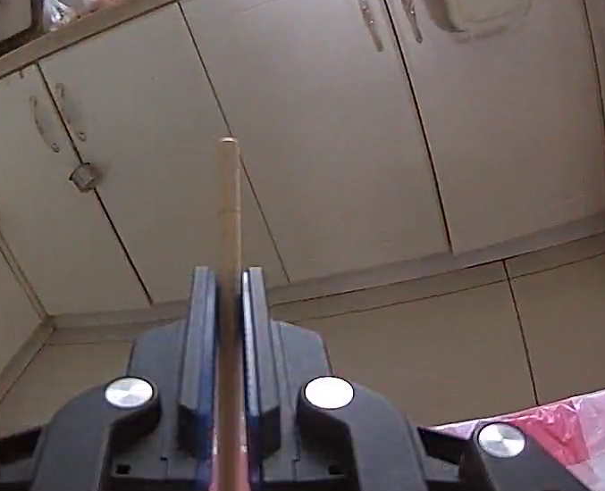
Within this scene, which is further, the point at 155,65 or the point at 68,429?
the point at 155,65

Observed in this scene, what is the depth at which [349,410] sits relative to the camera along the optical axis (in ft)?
0.264

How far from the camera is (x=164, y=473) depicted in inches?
2.78

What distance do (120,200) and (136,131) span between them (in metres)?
0.184

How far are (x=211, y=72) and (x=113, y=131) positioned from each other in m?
0.268

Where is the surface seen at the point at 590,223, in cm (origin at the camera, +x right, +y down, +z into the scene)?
(63.1, -2.3, 108.5)

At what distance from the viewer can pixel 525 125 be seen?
979mm

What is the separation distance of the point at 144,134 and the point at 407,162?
1.798 feet

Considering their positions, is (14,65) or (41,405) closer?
(14,65)

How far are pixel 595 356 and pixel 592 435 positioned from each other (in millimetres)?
638

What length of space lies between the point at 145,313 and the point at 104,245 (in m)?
0.224

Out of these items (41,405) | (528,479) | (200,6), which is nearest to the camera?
(528,479)

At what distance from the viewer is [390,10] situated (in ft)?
2.955

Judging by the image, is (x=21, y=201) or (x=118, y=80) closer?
(x=118, y=80)

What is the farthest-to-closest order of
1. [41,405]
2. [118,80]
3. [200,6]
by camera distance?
[41,405] > [118,80] > [200,6]

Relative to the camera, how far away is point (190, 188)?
3.821 feet

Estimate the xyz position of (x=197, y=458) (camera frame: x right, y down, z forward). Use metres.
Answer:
(-0.014, 0.031, 0.074)

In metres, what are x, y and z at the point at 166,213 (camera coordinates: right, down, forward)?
(-0.304, -0.068, 1.206)

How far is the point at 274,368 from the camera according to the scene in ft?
0.305

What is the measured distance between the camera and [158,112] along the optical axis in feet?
3.529

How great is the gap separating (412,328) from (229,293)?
1.044m

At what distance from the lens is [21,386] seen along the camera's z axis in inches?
51.19

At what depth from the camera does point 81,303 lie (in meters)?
1.411
